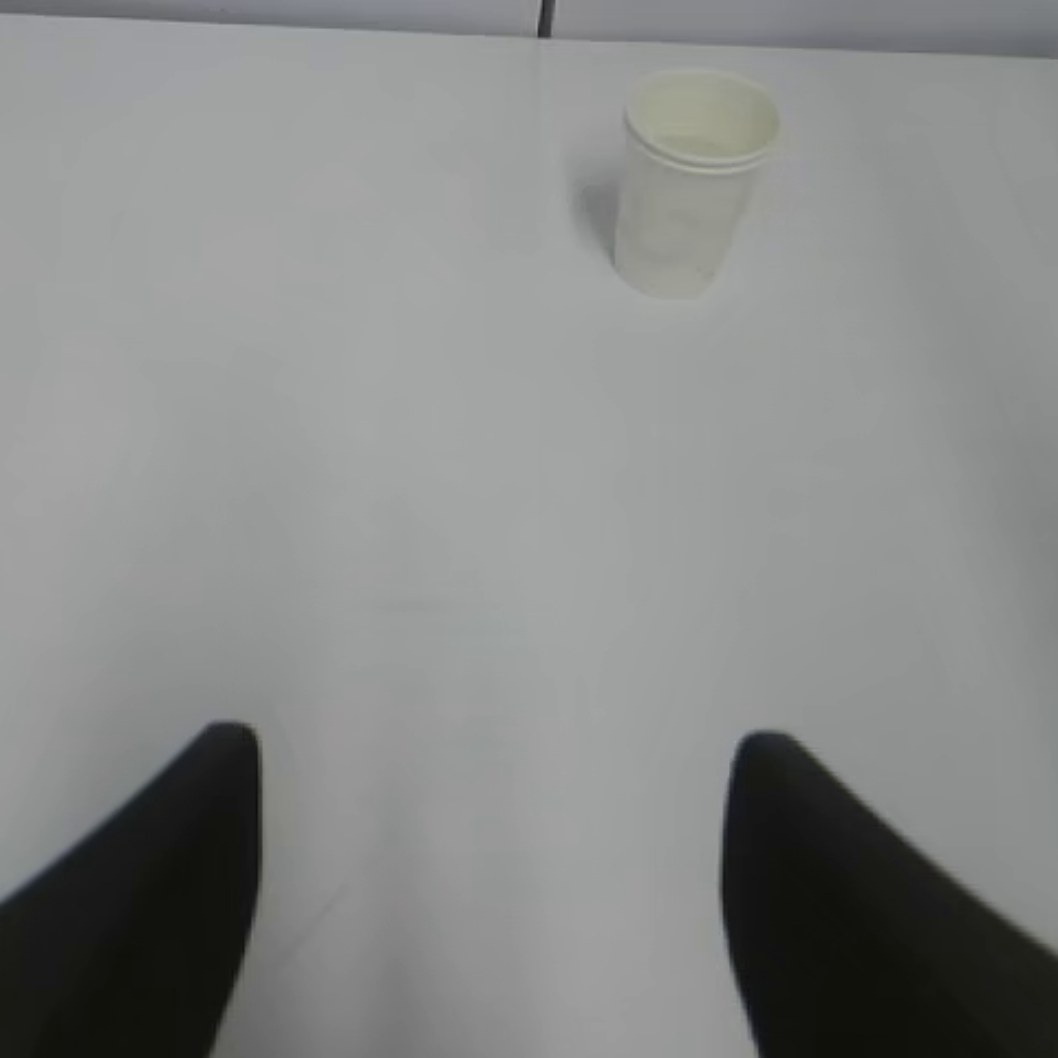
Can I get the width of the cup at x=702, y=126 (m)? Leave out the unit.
0.059
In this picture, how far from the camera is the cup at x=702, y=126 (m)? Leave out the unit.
0.525
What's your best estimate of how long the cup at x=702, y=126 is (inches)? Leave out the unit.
4.0
